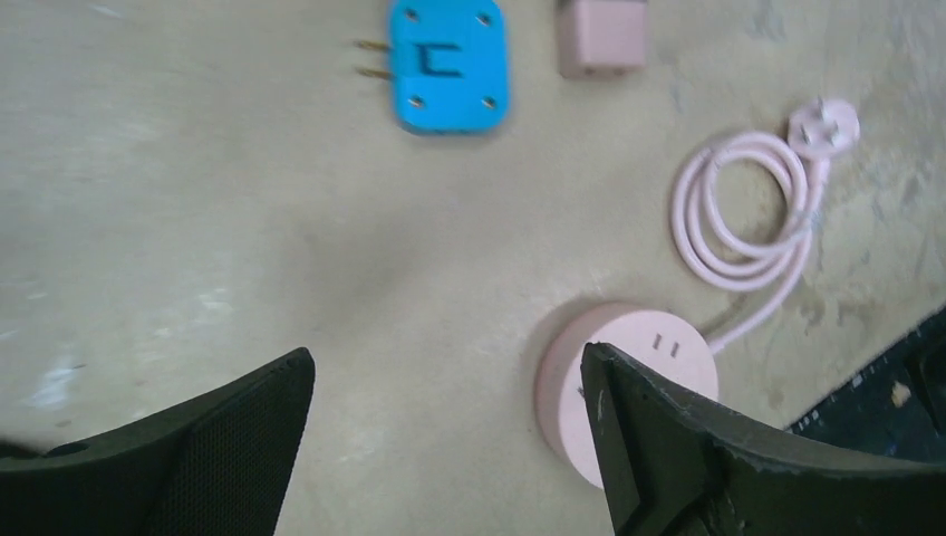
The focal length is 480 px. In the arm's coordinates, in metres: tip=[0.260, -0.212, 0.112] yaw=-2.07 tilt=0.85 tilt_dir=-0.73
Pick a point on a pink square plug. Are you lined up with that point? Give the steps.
Pink square plug: pixel (602, 25)
Spot straight below the gripper: (412, 315)
Offset right in the picture ≈ 0.088 m
Offset up in the picture ≈ 0.146 m
Picture right, in the arm's axes = (cos(yaw), sin(yaw)) = (cos(-2.07), sin(-2.07)) = (-0.479, -0.878)
Picture up, in the arm's axes = (-sin(yaw), cos(yaw)) = (0.878, -0.479)
Move = offset right · picture right + offset up · picture up = 0.088 · (-0.479, -0.878) + 0.146 · (0.878, -0.479) = (0.086, -0.147) m
Goal = tip + move = (0.260, -0.212) + (0.086, -0.147) = (0.346, -0.359) m
Distance to move = √(0.086² + (-0.147)²) = 0.170 m
Lined up (within 0.02 m)? 0.170 ≥ 0.02, so no
